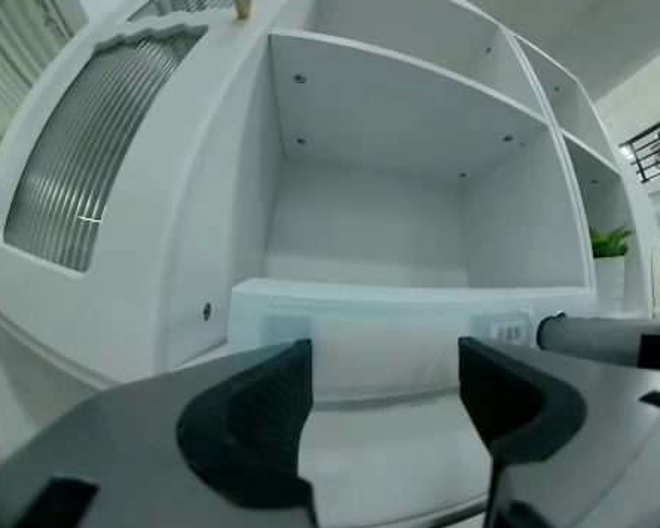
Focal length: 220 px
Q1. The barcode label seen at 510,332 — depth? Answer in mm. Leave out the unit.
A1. 99

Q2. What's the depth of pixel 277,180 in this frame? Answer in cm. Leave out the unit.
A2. 39.1

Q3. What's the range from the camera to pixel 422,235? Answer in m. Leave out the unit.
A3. 0.410

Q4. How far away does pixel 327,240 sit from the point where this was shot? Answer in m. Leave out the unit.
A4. 0.400

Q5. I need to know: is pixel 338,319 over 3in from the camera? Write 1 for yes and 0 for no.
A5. 1

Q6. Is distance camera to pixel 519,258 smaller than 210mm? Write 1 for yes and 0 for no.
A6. 0

